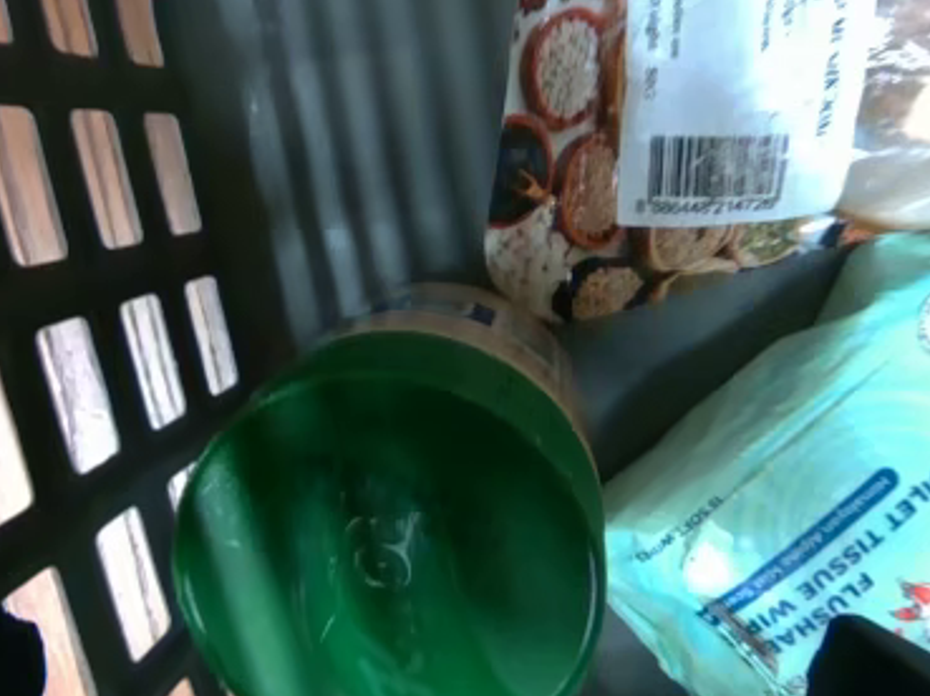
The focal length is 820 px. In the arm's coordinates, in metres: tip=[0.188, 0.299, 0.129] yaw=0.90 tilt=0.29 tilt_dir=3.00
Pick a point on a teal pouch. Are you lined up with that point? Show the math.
Teal pouch: at (873, 487)
Where the gripper would land: (434, 556)
Error right in the image ≈ 0.080 m
Error up in the image ≈ -0.003 m
Image right, in the arm's axes = (cos(yaw), sin(yaw)) = (cos(0.90), sin(0.90)) = (0.622, 0.783)
Image up, in the arm's axes = (-sin(yaw), cos(yaw)) = (-0.783, 0.622)
Move = error right × image right + error up × image up = 0.080 × (0.622, 0.783) + (-0.003) × (-0.783, 0.622) = (0.052, 0.061) m
New position = tip + move = (0.188, 0.299) + (0.052, 0.061) = (0.240, 0.360) m
Distance to move = √(0.052² + 0.061²) = 0.080 m
Lined up (within 0.02 m)? 0.080 ≥ 0.02, so no
